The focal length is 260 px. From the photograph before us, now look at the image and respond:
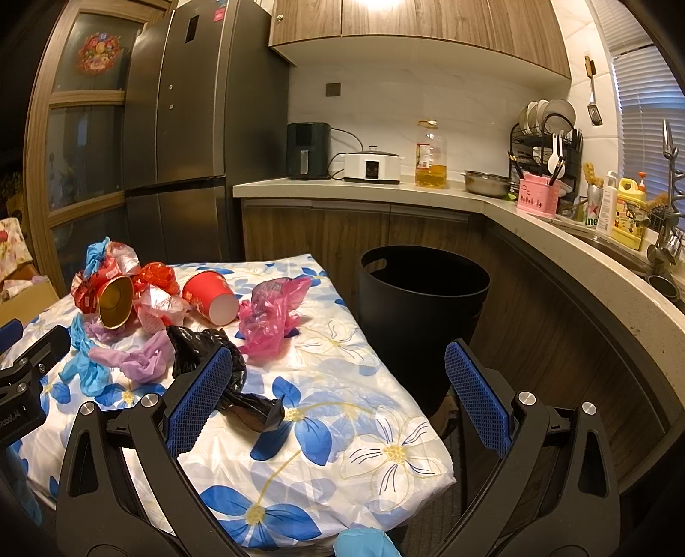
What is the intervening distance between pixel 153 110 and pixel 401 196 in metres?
1.169

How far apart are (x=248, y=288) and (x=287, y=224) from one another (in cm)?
58.0

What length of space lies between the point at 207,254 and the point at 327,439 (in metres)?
0.991

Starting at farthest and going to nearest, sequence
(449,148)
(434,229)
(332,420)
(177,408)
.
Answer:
1. (449,148)
2. (434,229)
3. (332,420)
4. (177,408)

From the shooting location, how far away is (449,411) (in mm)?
552

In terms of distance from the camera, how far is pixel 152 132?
832 mm

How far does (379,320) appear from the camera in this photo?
1.232 feet

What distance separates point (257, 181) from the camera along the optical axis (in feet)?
3.832

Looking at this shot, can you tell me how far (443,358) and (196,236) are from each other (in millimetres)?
1021

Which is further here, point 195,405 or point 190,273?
point 190,273

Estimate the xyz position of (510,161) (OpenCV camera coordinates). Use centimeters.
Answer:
(97.8, -63.1, 115.1)

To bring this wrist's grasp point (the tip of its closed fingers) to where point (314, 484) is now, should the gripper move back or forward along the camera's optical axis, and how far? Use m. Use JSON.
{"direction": "forward", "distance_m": 0.038}

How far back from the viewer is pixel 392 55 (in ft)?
3.308

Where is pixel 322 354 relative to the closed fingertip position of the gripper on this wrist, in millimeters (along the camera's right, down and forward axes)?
(-23, 68, 195)

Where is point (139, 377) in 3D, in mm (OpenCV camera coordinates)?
(-228, 119, 214)

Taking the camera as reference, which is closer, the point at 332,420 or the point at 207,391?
the point at 207,391

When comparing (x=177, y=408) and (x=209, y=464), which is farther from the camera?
(x=209, y=464)

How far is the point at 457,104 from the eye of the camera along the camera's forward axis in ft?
3.681

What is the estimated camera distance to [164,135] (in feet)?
2.713

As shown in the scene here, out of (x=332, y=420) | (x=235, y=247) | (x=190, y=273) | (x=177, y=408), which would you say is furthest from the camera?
(x=235, y=247)

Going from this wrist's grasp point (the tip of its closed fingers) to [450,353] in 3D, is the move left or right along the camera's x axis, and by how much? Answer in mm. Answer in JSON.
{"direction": "right", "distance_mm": 49}

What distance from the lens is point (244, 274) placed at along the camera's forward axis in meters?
0.566

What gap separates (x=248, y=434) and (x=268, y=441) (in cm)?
2.2

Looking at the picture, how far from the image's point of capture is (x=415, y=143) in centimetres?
126.7

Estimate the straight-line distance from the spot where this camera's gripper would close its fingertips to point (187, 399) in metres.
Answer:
0.080

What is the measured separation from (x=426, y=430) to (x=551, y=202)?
0.851 m

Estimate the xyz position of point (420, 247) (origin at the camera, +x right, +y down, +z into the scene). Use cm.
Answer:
(16.8, -5.3, 51.8)
